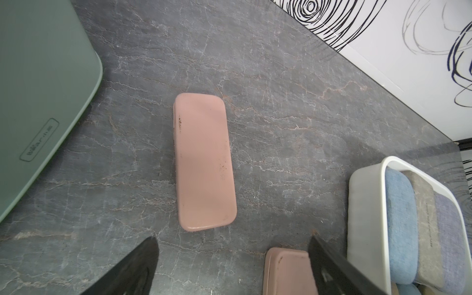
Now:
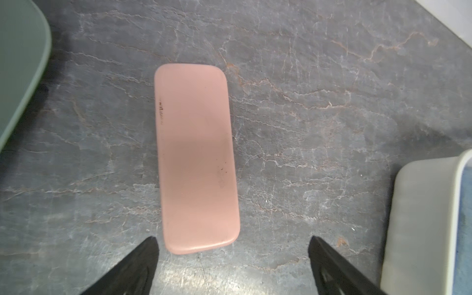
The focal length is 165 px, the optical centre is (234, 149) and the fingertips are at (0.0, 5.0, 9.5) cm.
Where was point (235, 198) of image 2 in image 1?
[233, 188]
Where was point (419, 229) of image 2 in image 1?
[366, 215]
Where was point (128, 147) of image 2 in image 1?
[149, 151]
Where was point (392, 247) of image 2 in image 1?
[351, 234]
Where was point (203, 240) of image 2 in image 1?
[209, 220]
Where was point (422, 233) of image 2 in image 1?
[368, 217]
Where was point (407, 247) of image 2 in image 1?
[360, 231]
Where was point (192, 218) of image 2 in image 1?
[201, 202]
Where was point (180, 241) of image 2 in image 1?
[192, 220]
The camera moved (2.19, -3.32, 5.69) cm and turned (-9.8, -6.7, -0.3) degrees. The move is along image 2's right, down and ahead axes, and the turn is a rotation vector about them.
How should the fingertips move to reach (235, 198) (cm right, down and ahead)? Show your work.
Match in image 1: (233, 188)
Lens distortion: small
Without the rotation = (233, 188) rotated by (9.8, 6.7, 0.3) degrees = (252, 159)
Shift in y = 159 − 198 = -39 px
Pixels from centre = 159 − 149 = 10 px
Depth = (focal length × move down − pixels from centre × move ahead) / shift = (165 × (-3.32) − 10 × 5.69) / (-39) = (-547.8 − 56.9) / (-39) = -604.7 / (-39) = 15.5 cm
Right of the camera ≈ 0.1 cm
Down from the camera ≈ 4.3 cm
Offset = (right, down, depth) − fingertips = (0.1, 4.3, 15.5) − (0.0, 5.0, 9.5) = (0.1, -0.7, 6.0) cm
Between the fingers? no
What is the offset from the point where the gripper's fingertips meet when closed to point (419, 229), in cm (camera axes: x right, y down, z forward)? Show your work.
Match in image 1: (366, 215)
Lens distortion: small
Without the rotation = (366, 215) rotated by (9.8, 6.7, 0.3) degrees = (392, 190)
Shift in y = 190 − 229 = -39 px
Pixels from centre = 190 − 149 = 41 px
Depth = (focal length × move down − pixels from centre × move ahead) / shift = (165 × (-3.32) − 41 × 5.69) / (-39) = (-547.8 − 233.29) / (-39) = -781.09 / (-39) = 20.0 cm
Right of the camera ≈ 22.5 cm
Down from the camera ≈ 9.2 cm
Offset = (right, down, depth) − fingertips = (22.5, 9.2, 20.0) − (0.0, 5.0, 9.5) = (22.5, 4.2, 10.5) cm
Between the fingers? no
